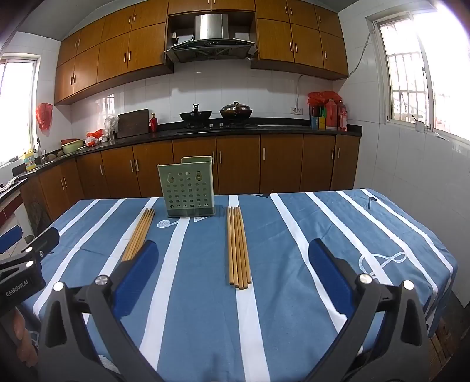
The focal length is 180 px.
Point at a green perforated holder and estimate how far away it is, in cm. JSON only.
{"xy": [186, 183], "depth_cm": 42.3}
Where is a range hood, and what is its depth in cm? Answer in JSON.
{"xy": [211, 43], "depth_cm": 122.8}
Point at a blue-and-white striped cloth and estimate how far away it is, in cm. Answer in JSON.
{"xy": [196, 328], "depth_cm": 18.6}
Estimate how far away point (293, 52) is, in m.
1.372
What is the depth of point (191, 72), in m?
1.684
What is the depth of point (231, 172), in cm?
159.5
